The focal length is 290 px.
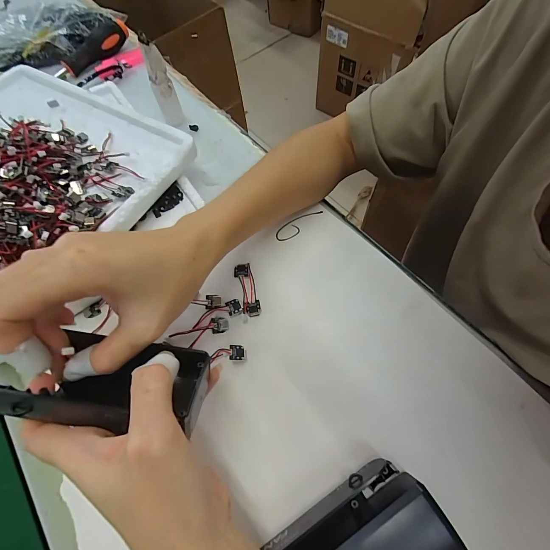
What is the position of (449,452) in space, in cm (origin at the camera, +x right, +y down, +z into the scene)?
(12.0, 12.2, 19.9)

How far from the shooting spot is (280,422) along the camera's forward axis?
0.210m

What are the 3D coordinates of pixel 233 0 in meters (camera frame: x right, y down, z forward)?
(-0.240, -1.593, 1.682)

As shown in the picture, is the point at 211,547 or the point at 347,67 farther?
the point at 347,67

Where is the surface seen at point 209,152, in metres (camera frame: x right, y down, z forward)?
(-0.077, -0.142, 0.337)

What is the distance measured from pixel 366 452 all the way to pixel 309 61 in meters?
1.759

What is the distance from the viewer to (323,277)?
0.257 meters

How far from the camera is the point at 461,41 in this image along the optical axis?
200 millimetres

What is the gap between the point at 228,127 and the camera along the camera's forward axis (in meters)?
0.361

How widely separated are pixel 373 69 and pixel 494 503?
4.348 feet

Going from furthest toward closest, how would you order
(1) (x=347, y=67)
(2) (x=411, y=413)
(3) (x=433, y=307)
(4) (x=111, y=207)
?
(1) (x=347, y=67), (4) (x=111, y=207), (3) (x=433, y=307), (2) (x=411, y=413)

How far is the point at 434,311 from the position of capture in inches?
9.33

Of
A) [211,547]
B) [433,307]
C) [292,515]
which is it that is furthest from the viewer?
[433,307]

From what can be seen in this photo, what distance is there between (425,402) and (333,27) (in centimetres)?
131.1

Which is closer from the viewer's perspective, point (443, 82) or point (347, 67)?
point (443, 82)

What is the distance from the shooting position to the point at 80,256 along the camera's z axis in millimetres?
135

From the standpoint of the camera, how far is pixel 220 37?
0.645 meters

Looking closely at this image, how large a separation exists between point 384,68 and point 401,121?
1093mm

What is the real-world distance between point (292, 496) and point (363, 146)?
28.7cm

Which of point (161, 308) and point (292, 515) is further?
point (292, 515)

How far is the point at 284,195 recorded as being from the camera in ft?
0.807

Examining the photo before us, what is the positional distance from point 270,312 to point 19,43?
1.794 ft

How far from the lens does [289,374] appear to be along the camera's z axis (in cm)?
22.3
